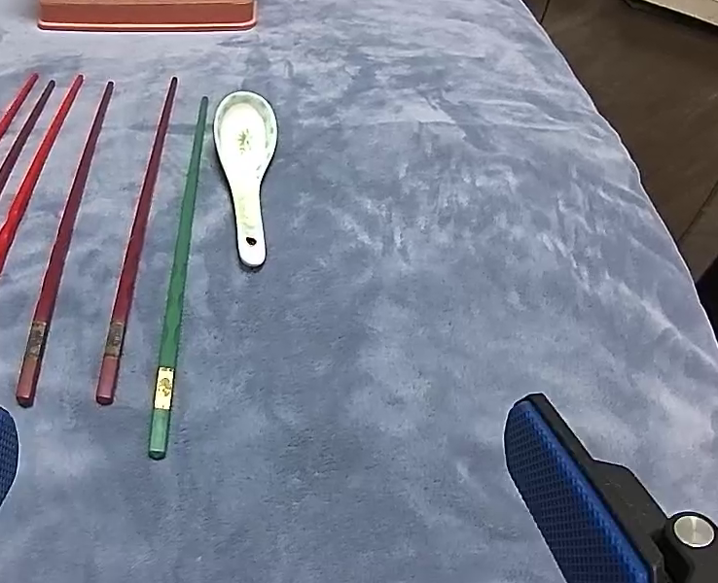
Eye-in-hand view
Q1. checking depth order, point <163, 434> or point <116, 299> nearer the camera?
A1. point <163, 434>

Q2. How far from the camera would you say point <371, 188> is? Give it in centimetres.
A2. 33.6cm

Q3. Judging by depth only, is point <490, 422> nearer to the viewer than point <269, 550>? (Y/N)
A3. N

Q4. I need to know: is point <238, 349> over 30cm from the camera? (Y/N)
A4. N

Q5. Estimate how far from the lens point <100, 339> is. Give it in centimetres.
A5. 24.9cm

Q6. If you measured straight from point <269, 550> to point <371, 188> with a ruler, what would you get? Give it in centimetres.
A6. 20.4cm

